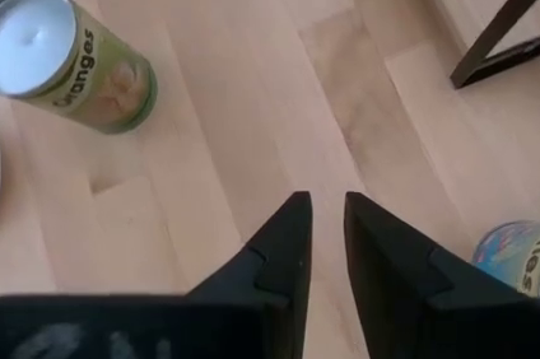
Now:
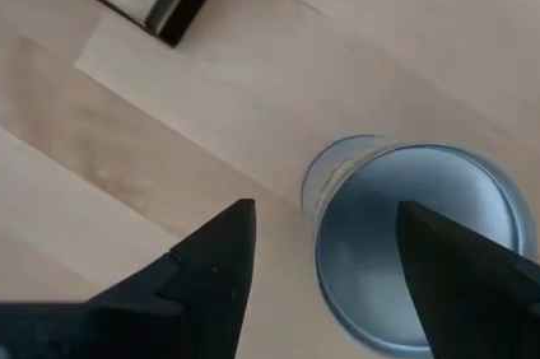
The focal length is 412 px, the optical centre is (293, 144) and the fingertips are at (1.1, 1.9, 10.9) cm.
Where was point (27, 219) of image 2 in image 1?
[288, 131]
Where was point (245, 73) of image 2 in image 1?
[493, 133]
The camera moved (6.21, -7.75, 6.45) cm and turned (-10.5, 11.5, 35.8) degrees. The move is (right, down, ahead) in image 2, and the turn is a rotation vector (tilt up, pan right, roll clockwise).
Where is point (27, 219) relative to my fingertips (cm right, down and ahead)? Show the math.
Same point in image 1: (288, 131)
Lens distortion: small
Corrected for the turn = (288, 131) rotated by (10.5, -11.5, -35.8) degrees = (178, 89)
Parallax in x = 178 - 27 = 151 px
Pixels from centre = 178 - 293 = -115 px
Depth = (focal length · move right - pixels from centre · move ahead) / parallax = (412 · 6.21 - (-115) · 6.45) / 151 = (2558.52 - (-741.75)) / 151 = 3300.27 / 151 = 21.9 cm
Right of the camera ≈ -14.3 cm
Down from the camera ≈ 4.0 cm
From the fingertips = (right, down, depth) - fingertips = (-14.3, 4.0, 21.9) - (1.1, 1.9, 10.9) = (-15.4, 2.1, 11.0) cm
Between the fingers? no
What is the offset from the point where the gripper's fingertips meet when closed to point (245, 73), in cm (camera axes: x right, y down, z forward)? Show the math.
Same point in image 1: (493, 133)
Lens distortion: small
Corrected for the turn = (493, 133) rotated by (10.5, -11.5, -35.8) degrees = (345, -25)
Parallax in x = 345 - 245 = 100 px
Pixels from centre = 345 - 293 = 52 px
Depth = (focal length · move right - pixels from centre · move ahead) / parallax = (412 · 6.21 - 52 · 6.45) / 100 = (2558.52 - 335.4) / 100 = 2223.12 / 100 = 22.2 cm
Right of the camera = (x - centre x) · depth / focal length = (245 - 293) · 22.2 / 412 = -2.6 cm
Down from the camera = (y - centre y) · depth / focal length = (73 - 144) · 22.2 / 412 = -3.8 cm
From the fingertips = (right, down, depth) - fingertips = (-2.6, -3.8, 22.2) - (1.1, 1.9, 10.9) = (-3.7, -5.7, 11.3) cm
Between the fingers? no
